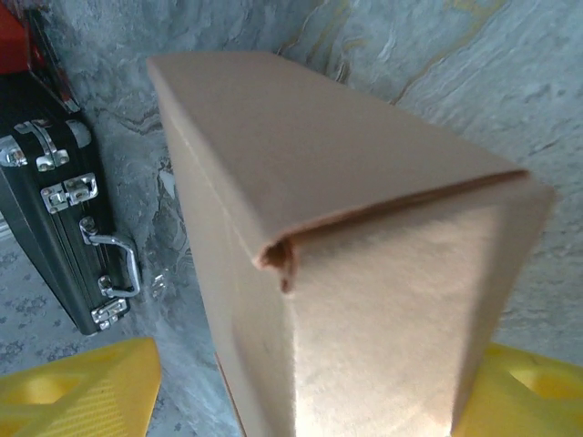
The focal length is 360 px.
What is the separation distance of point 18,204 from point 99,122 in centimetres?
9.5

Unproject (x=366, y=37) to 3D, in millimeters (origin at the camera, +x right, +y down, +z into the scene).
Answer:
(21, -50, 98)

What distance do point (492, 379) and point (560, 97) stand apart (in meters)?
0.060

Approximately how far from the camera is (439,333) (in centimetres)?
5.9

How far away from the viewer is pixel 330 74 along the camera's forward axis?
11.1cm

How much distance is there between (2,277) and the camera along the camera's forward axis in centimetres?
67.8

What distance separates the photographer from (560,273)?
0.091m

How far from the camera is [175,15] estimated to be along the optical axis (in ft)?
0.492

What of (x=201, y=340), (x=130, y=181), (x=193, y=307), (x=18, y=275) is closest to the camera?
(x=130, y=181)

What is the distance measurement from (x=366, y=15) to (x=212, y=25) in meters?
0.069

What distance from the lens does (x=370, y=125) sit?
69 mm

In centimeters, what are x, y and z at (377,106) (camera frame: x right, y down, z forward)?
(1.9, -2.5, 7.8)

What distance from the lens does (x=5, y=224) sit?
716mm

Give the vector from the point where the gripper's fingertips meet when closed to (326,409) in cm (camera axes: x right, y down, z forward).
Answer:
(0.5, -0.3, -3.3)

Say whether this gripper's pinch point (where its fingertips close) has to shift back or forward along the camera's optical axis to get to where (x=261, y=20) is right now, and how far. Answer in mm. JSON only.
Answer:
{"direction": "forward", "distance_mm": 27}

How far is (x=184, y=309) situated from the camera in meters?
0.328

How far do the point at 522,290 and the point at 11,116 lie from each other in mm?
329

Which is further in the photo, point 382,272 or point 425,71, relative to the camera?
point 425,71

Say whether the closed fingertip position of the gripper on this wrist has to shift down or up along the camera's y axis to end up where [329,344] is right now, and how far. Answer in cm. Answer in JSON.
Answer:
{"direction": "up", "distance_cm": 1.7}

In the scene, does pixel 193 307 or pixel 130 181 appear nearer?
pixel 130 181

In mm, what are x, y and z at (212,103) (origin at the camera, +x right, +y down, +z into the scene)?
(-18, -26, 79)

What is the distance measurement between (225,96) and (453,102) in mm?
57

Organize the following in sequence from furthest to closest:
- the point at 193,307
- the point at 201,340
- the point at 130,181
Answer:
the point at 201,340
the point at 193,307
the point at 130,181

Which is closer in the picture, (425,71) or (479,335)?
(479,335)

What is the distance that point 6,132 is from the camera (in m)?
0.246

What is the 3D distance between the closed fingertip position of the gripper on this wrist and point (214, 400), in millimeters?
371

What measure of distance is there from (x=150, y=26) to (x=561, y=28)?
0.163m
